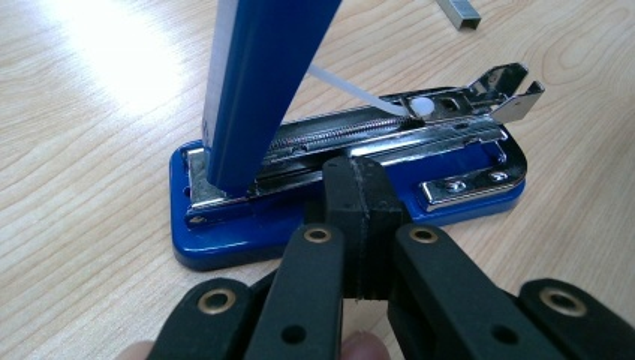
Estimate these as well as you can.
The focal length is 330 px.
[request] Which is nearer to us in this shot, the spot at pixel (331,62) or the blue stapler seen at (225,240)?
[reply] The blue stapler seen at (225,240).
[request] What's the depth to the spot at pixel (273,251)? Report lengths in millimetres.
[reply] 107 mm.
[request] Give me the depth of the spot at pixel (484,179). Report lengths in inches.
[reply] 4.6 in.
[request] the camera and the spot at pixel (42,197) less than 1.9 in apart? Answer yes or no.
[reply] No.
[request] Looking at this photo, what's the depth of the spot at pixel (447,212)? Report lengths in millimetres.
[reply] 116 mm.
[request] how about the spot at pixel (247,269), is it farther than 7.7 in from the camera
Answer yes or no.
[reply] No.
